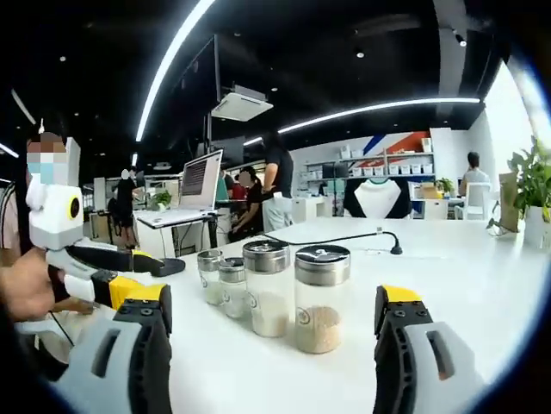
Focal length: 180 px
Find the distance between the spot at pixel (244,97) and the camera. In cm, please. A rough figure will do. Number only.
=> 262
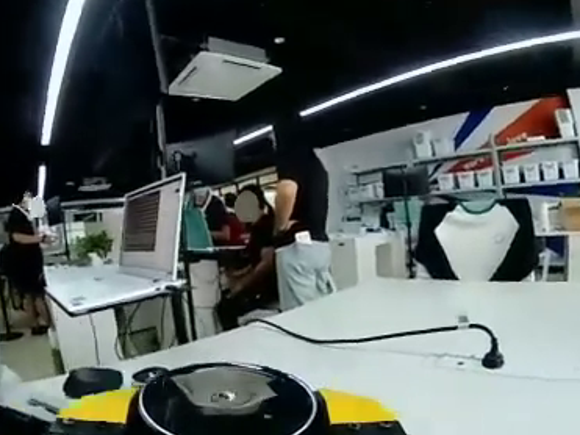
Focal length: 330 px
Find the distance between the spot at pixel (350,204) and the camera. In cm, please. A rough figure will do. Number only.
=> 600
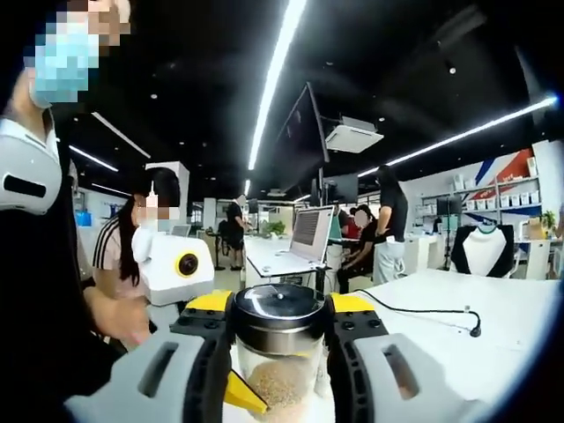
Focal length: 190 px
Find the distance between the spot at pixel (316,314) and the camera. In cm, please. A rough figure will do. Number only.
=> 8
